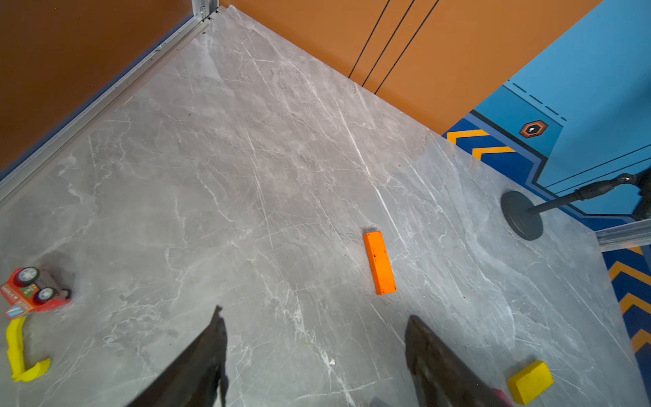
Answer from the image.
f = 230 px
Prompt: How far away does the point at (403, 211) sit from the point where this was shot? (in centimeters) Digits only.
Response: 43.2

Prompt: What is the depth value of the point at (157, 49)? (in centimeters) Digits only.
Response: 38.0

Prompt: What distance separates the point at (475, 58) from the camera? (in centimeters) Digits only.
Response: 44.0

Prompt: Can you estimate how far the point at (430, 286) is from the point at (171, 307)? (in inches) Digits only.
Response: 15.0

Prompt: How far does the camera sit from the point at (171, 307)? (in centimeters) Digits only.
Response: 25.7

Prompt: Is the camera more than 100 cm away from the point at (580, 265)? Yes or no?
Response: no

